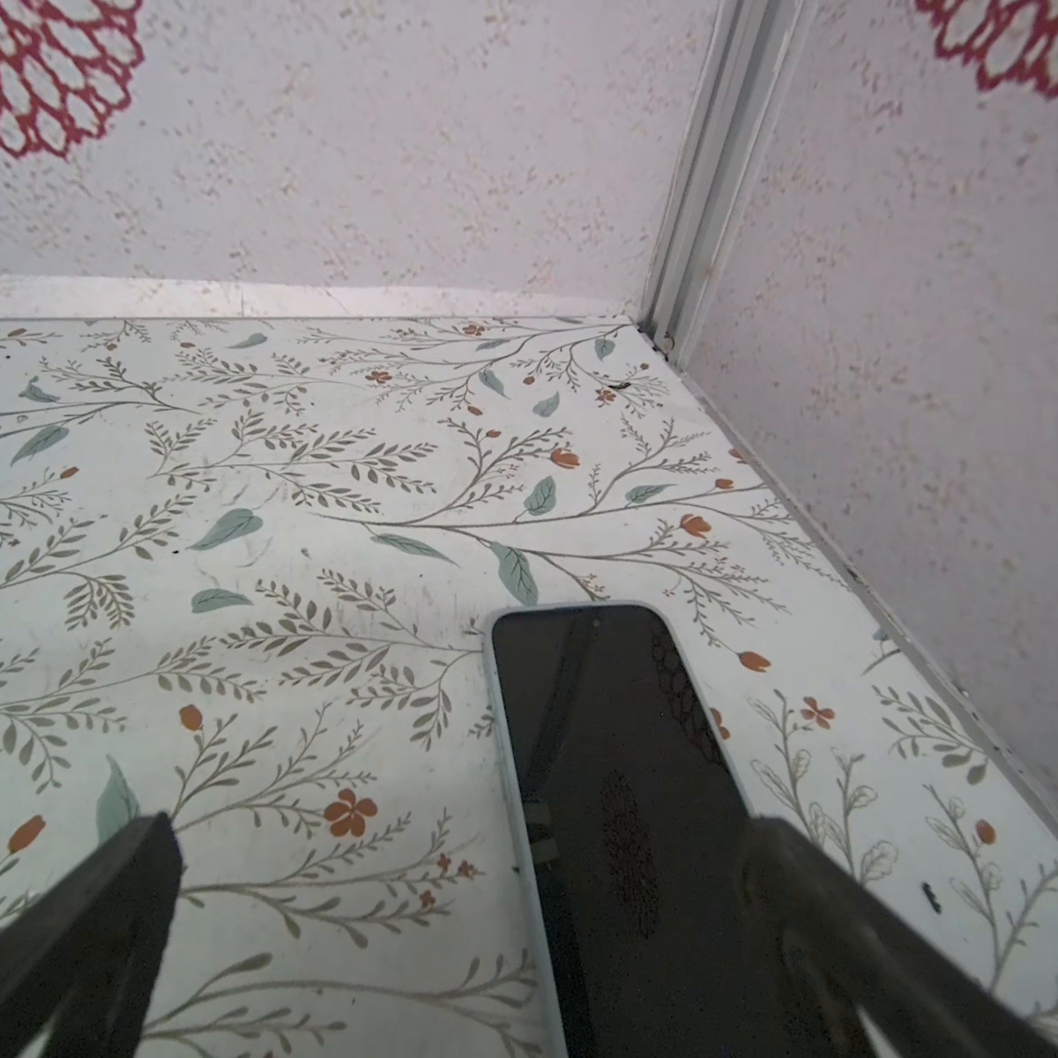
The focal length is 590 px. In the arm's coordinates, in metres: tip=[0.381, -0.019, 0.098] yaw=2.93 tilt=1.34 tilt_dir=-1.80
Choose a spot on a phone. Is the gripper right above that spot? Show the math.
Phone: at (623, 799)
Where the gripper would land: (440, 1010)
Error right in the picture ~ 0.059 m
Error up in the picture ~ 0.051 m
Picture right, in the arm's axes = (cos(yaw), sin(yaw)) = (cos(2.93), sin(2.93)) = (-0.978, 0.210)
Picture up, in the arm's axes = (-sin(yaw), cos(yaw)) = (-0.210, -0.978)
Move = error right * picture right + error up * picture up = 0.059 * (-0.978, 0.210) + 0.051 * (-0.210, -0.978) = (-0.068, -0.037) m
Target = tip + move = (0.381, -0.019) + (-0.068, -0.037) = (0.313, -0.056) m
Length of the move = sqrt((-0.068)**2 + (-0.037)**2) = 0.077 m
Lined up (within 0.02 m)? 0.077 >= 0.02, so no
